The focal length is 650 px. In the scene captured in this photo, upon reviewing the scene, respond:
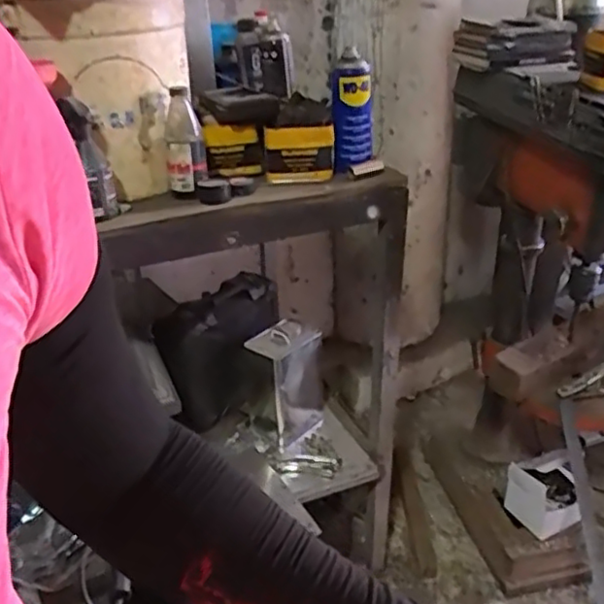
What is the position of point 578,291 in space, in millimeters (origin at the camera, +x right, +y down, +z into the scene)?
(591, -22, 1379)

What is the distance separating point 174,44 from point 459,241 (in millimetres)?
1789

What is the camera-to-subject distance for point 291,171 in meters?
1.10

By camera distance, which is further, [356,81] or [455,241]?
[455,241]

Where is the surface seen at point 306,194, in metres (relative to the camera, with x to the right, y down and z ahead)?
(0.007, -0.182, 1.095)

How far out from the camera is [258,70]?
53.63 inches

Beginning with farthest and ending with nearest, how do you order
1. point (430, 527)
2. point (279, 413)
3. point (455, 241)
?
point (455, 241), point (430, 527), point (279, 413)

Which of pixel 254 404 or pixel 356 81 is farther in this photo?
pixel 254 404

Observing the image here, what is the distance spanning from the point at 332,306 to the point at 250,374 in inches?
40.02

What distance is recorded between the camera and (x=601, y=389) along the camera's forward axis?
138.7 cm

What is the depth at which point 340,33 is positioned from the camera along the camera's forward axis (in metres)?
1.91

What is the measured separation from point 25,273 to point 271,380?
1.17 metres

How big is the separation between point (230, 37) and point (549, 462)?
4.120 ft

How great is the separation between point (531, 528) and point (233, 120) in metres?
1.23

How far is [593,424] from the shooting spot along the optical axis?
1.37 meters

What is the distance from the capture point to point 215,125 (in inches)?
44.98

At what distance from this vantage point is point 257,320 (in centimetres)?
150.1

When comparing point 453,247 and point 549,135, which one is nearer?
point 549,135

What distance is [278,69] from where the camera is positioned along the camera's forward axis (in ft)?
4.28

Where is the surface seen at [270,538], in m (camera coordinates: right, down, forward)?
(-0.020, 0.152, 0.415)

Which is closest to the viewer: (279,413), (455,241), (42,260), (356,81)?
(42,260)

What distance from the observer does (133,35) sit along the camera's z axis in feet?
3.08

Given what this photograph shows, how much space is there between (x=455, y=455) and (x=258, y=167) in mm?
1175
